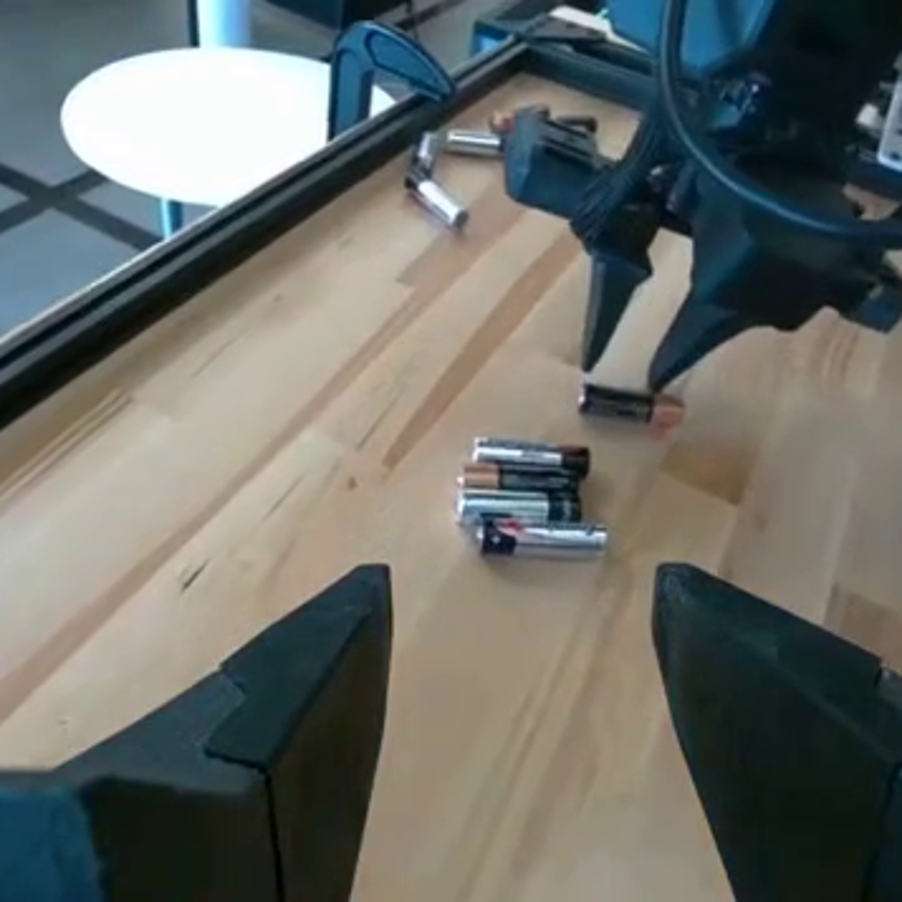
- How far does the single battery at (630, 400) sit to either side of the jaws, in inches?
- The lateral move that lines the hand up with the single battery at (630, 400) is 2.7 inches right.
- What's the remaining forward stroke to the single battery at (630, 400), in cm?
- Along the tool axis, the single battery at (630, 400) sits beyond the tool tip by 27.1 centimetres.
